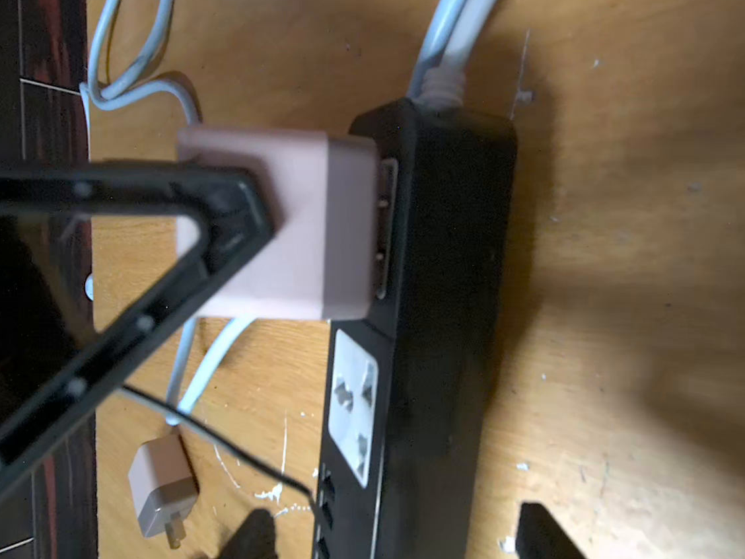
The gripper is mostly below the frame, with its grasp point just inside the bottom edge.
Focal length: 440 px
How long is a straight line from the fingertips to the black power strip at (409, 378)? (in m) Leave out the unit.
0.032
